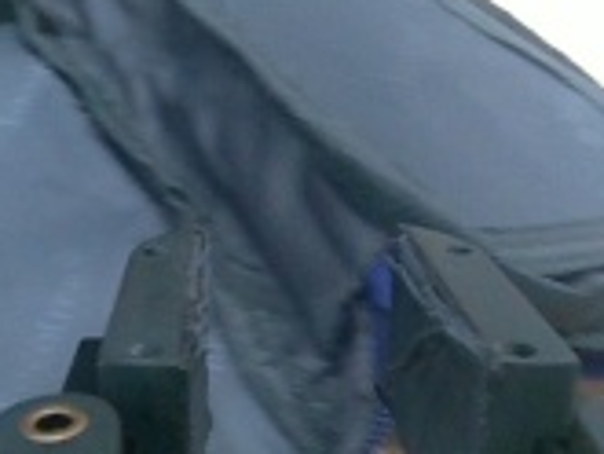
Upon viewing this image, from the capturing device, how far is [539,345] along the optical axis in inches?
3.00

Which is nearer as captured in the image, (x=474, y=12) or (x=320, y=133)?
(x=320, y=133)

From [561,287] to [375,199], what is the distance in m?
0.037

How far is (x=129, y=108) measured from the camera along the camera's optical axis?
227 millimetres

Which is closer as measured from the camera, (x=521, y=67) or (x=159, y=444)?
(x=159, y=444)

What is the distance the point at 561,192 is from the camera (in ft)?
0.558

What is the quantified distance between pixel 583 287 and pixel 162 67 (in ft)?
0.422

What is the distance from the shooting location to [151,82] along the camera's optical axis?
22.5 cm

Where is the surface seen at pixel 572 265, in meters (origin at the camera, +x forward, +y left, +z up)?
(0.150, -0.049, -0.007)

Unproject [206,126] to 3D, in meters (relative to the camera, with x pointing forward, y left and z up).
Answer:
(0.204, 0.025, 0.026)

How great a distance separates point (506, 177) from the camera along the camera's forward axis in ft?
0.552

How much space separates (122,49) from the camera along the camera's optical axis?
9.19 inches

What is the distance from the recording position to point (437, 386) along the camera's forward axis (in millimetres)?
84

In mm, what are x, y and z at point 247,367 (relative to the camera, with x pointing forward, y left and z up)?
(174, 12, -31)

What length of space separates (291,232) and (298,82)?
0.033 meters

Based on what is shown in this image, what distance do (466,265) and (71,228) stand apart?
0.436ft

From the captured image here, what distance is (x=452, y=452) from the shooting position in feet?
0.263

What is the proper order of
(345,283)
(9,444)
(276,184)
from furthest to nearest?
(276,184)
(345,283)
(9,444)

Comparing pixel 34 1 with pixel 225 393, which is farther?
pixel 34 1

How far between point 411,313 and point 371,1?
0.159m

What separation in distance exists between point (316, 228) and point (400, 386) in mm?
77

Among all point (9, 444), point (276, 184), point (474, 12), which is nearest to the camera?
point (9, 444)

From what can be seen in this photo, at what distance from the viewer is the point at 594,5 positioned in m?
0.273
